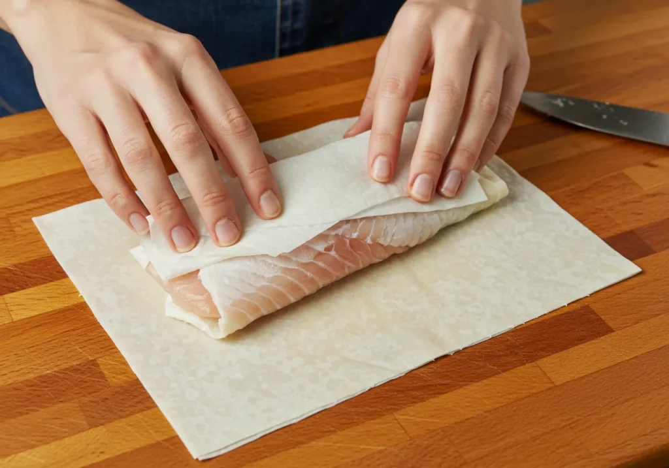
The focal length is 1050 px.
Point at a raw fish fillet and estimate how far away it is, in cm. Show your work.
Position in the image: (308, 263)
Endpoints: (182, 308), (505, 193)
Apparent size = √((505 - 182)² + (308 - 193)²) = 343 px
Actual size ≈ 16.5 cm
Distance from the camera = focal length · actual size / apparent size = 1050 · 16.5 / 343 = 50.5 cm
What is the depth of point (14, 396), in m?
0.464
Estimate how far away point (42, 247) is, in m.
0.534
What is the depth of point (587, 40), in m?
0.703
